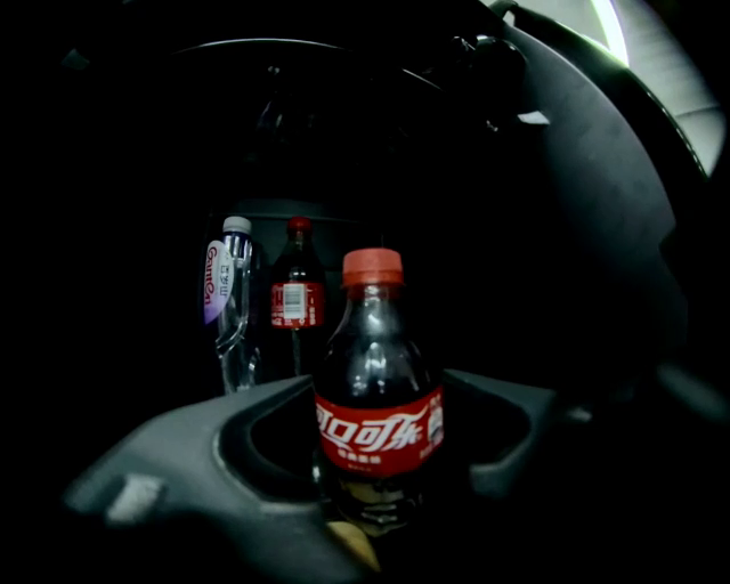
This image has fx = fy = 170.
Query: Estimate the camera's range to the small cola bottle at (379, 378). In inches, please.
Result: 3.7
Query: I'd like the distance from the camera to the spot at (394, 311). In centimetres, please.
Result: 10.9
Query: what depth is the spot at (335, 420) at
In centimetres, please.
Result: 9.3
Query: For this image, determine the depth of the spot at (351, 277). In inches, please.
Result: 4.4
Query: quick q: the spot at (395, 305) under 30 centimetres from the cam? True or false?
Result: True
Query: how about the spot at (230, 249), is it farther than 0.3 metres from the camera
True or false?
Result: False
